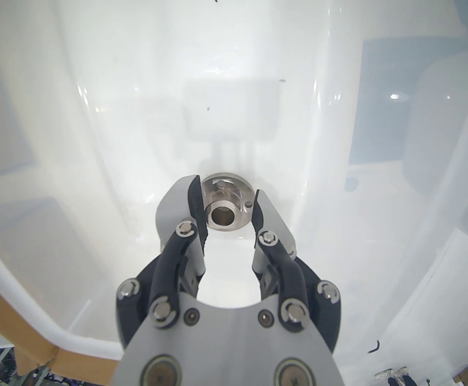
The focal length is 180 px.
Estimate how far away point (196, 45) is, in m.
0.109
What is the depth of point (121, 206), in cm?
17.1
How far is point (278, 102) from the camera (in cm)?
12.2
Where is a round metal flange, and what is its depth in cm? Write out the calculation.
Position in the image: (228, 196)
Edge pixels: (226, 173), (233, 230)
Apparent span = √((233 - 226)² + (230 - 173)²) = 57 px
Physical span ≈ 4.6 cm
Depth = focal length × physical span / apparent span = 180 × 4.6 / 57 = 14.5 cm
